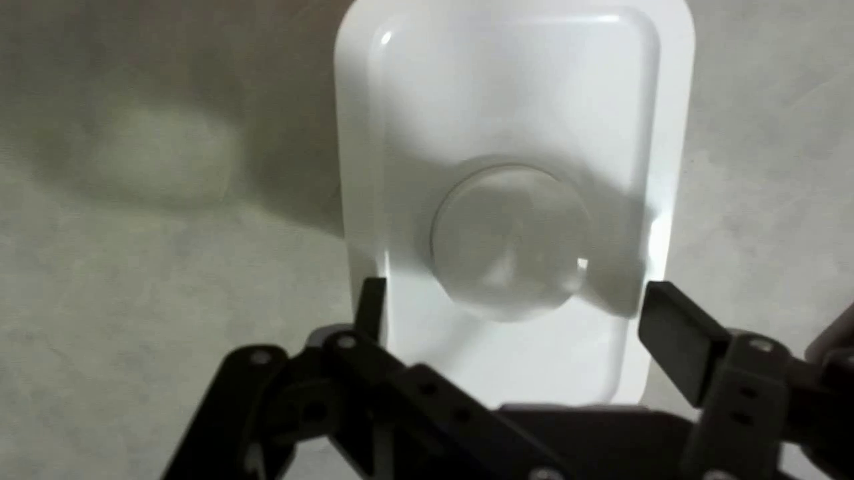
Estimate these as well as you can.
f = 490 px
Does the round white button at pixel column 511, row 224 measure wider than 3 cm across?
yep
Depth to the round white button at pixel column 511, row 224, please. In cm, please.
16.0 cm
